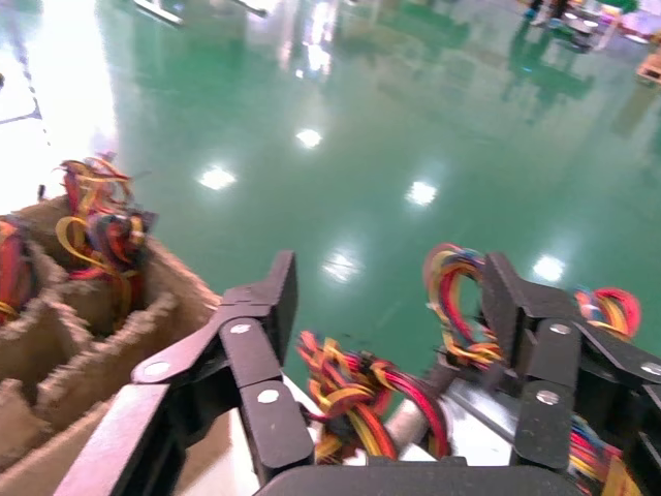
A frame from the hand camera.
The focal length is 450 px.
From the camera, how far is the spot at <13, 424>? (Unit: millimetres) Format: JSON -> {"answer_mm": 391}
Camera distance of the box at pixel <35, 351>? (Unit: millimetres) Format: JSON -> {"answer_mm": 463}
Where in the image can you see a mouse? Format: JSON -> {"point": null}
